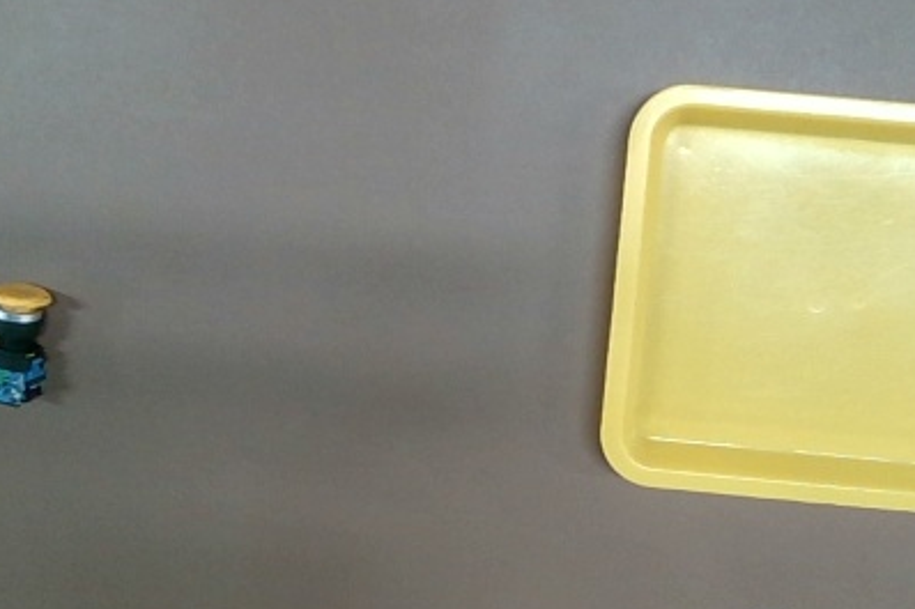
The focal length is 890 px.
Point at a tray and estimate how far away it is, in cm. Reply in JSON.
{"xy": [874, 311], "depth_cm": 59.5}
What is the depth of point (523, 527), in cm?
63.4
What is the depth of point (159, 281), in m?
0.61
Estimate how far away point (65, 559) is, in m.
0.66
